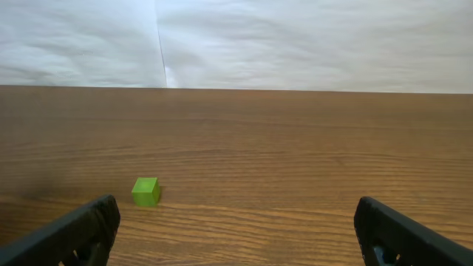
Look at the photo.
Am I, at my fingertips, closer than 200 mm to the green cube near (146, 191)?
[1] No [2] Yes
1
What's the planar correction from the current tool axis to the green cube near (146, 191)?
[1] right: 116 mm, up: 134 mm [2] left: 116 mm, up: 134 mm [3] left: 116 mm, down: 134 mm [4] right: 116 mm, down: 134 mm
3
